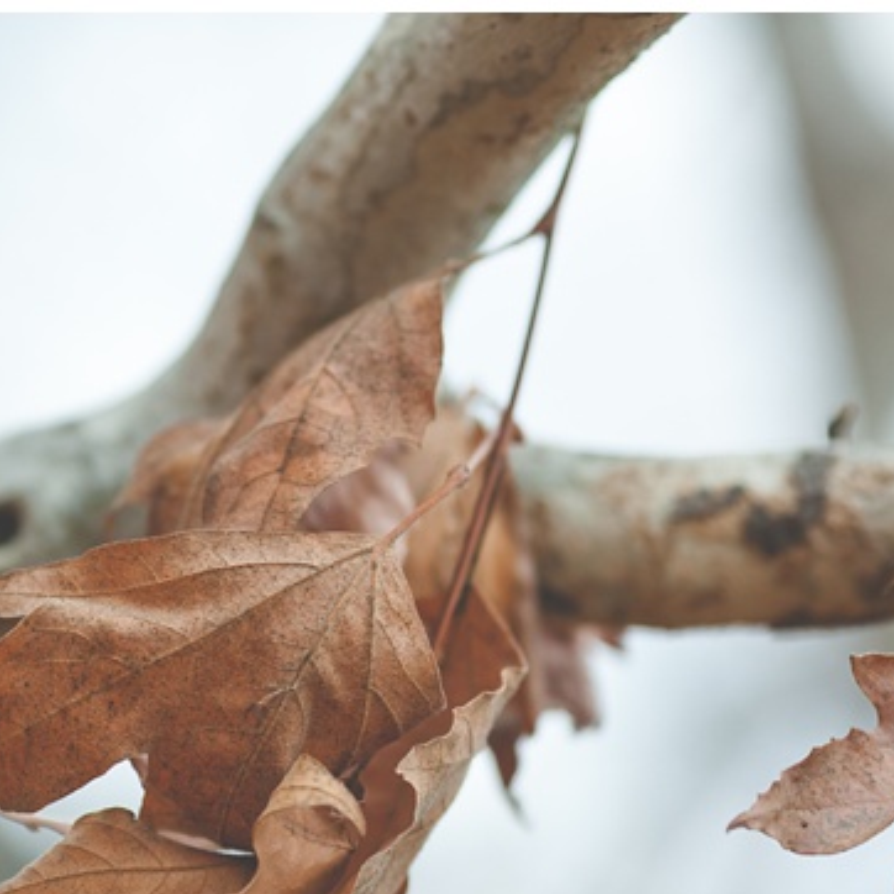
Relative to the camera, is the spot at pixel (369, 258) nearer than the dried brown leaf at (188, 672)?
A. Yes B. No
B
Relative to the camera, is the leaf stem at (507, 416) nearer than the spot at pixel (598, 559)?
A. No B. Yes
B
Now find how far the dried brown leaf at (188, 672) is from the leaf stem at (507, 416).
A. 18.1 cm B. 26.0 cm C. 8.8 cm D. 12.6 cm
D
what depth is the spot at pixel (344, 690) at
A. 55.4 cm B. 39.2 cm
A
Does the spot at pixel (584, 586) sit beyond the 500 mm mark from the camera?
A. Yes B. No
A
